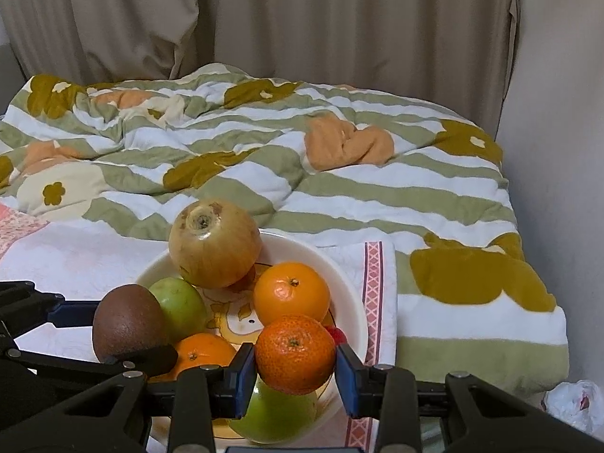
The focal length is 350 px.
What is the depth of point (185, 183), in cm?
72.0
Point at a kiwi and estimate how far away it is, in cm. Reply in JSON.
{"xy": [129, 319], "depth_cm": 21.5}
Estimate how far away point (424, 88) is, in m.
1.150
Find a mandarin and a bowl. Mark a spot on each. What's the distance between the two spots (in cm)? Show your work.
Mandarin: at (294, 351), depth ~ 12.6 cm
Bowl: at (234, 319), depth ~ 29.0 cm
Gap in the image plane ~ 5.1 cm
Depth gap = 29.0 - 12.6 = 16.4 cm
Straight-line distance = sqrt(gap in the image plane**2 + depth gap**2) = sqrt(5.1**2 + 16.4**2) = 17.2 cm
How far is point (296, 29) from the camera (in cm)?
107.5
